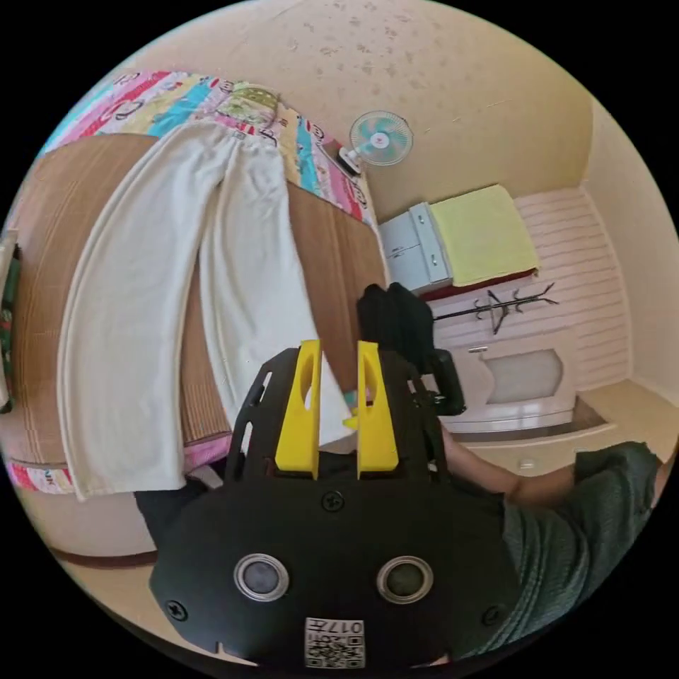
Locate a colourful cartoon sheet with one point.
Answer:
(318, 152)

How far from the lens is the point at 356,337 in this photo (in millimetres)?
817

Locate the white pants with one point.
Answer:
[148, 283]

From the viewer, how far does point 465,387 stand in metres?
2.188
